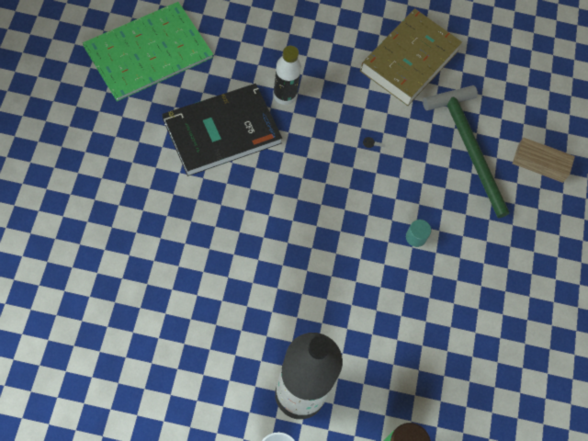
- How far apart are the bottle at (x=287, y=76) and the book at (x=411, y=57) in real space, point to point (meters)? Leave out the unit.
= 0.29
- Estimate the bottle at (x=287, y=76)'s real width, not how big it looks in the image. In meters, please. Leave out the unit.
= 0.04
- How wide is the book at (x=411, y=57) from the gripper's point of view (meters)? Leave out the unit.
= 0.13
